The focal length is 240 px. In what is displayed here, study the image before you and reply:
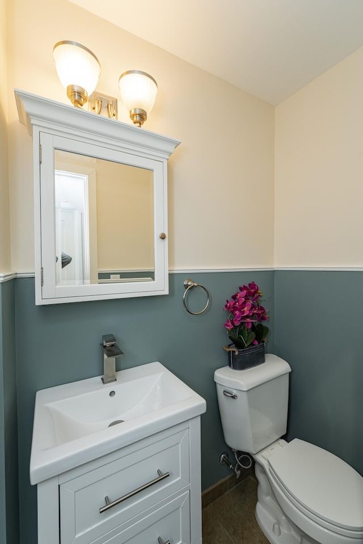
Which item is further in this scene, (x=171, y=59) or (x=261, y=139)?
(x=261, y=139)

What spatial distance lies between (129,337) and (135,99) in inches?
41.9

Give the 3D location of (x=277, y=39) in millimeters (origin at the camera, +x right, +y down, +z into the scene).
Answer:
(478, -1157, 1181)

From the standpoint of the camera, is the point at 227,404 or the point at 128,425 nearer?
the point at 128,425

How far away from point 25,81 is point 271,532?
2306 millimetres

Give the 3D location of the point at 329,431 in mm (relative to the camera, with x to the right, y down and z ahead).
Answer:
(840, 908, 1352)

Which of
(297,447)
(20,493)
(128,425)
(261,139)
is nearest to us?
(128,425)

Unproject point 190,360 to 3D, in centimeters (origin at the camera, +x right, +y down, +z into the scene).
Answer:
(5, 49, 131)

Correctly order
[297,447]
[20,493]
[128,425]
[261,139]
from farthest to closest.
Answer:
[261,139], [297,447], [20,493], [128,425]

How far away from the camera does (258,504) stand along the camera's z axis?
51.2 inches

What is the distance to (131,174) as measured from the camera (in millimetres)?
1077

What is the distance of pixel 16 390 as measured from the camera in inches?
35.4

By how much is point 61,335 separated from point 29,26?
1.22 meters

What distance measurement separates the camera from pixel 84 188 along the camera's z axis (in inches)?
38.9

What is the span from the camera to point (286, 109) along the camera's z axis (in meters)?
1.60

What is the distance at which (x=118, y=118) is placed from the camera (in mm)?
1101

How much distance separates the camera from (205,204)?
136cm

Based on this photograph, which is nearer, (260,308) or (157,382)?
(157,382)

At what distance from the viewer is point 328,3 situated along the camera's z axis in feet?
3.35

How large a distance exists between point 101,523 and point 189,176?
1.42m

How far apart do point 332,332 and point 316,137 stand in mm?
1161

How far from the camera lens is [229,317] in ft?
4.59

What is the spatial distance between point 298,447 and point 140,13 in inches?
86.7
